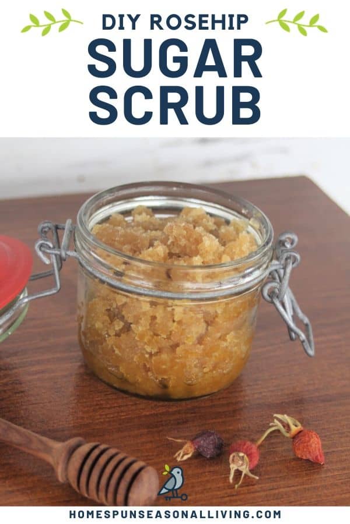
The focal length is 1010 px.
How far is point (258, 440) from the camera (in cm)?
40.3
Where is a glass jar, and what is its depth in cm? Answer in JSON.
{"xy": [168, 300], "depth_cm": 39.6}
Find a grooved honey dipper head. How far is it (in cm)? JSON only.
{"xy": [112, 476], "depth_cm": 36.9}
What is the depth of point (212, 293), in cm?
39.8
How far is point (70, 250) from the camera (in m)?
0.420
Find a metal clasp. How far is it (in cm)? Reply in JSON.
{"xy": [284, 292], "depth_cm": 41.7}
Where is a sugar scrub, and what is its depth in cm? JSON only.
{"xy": [163, 323], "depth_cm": 39.6}
